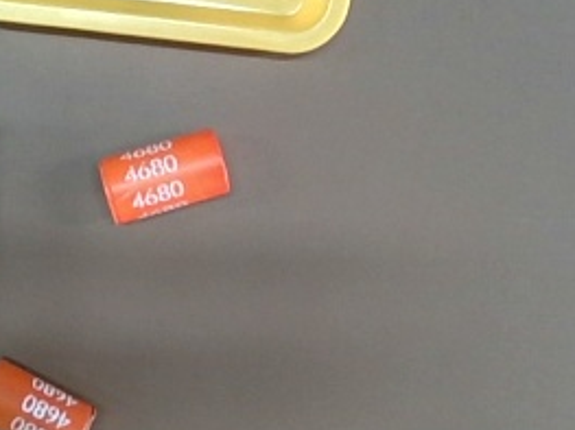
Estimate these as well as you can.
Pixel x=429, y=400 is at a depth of 663 millimetres.
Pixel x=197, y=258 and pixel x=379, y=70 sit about 184 millimetres from each other.
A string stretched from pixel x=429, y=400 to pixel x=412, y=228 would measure 135 millimetres.
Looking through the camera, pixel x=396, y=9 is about 602 millimetres away.
